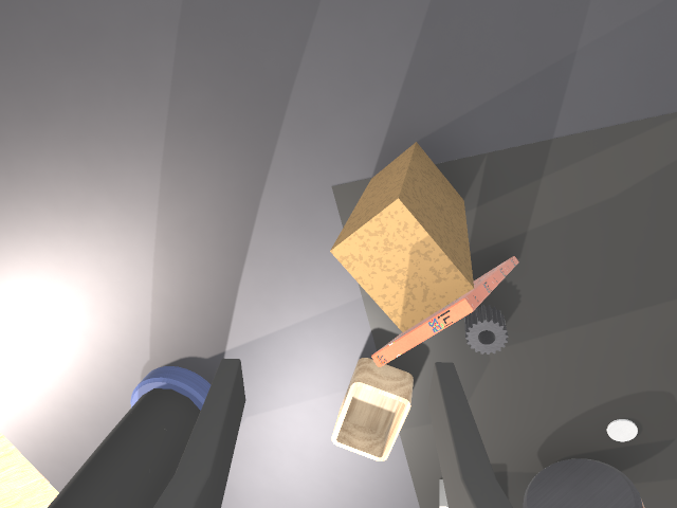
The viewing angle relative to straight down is 26 degrees.
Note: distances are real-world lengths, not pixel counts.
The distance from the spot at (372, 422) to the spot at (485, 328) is 15cm.
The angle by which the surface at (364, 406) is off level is 0 degrees.
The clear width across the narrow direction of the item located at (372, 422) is 4cm.
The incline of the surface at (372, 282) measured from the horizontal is 0 degrees.
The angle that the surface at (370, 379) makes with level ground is 89 degrees.
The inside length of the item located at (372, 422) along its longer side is 6cm.
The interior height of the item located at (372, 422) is 3cm.
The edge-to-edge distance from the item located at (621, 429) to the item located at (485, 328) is 12cm.
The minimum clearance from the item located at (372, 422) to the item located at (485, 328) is 6cm.
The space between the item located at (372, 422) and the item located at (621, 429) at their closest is 16cm.
